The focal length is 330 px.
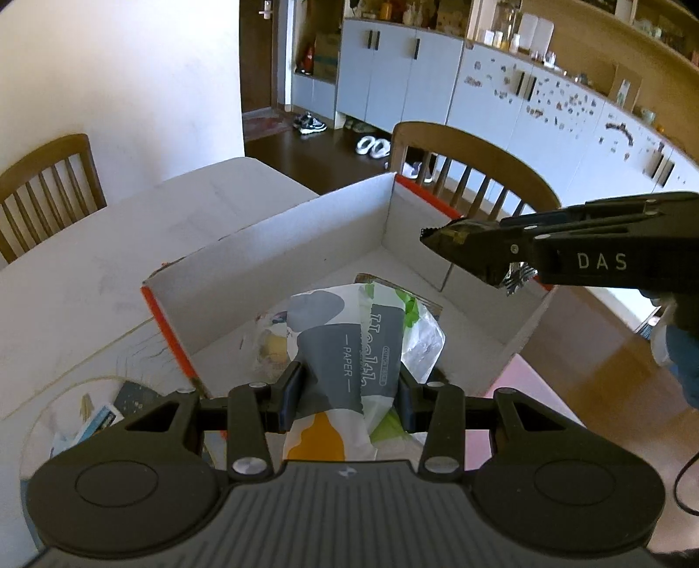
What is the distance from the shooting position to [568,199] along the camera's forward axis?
140.1 centimetres

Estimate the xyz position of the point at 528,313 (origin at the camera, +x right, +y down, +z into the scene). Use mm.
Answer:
(178, 23, 284)

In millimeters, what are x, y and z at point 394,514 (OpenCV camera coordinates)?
(8, 39, 46)

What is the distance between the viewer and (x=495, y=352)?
327 mm

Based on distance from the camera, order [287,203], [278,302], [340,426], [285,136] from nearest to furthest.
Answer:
1. [340,426]
2. [278,302]
3. [287,203]
4. [285,136]

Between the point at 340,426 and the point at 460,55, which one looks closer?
the point at 340,426

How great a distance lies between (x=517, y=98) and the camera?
1.327 meters

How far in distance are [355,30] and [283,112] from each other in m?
1.168

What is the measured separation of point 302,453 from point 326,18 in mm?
3019

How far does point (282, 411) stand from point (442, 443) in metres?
0.053

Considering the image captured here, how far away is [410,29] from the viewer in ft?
4.997

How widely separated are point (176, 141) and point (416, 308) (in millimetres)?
1232

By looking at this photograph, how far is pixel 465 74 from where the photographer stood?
1.467 metres

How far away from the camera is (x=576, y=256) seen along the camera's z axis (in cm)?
9.6

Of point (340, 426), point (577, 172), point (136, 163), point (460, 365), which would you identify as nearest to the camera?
point (340, 426)

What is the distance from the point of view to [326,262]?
1.189ft

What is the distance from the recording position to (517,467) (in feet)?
0.174

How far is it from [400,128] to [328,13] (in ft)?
7.500

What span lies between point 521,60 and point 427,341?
1.806 m

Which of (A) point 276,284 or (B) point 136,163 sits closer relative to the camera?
(A) point 276,284

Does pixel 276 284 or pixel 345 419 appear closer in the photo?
pixel 345 419

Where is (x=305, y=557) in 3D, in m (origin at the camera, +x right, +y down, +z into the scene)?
(-0.006, 0.040, 0.036)

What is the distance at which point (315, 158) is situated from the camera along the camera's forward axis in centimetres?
218.6
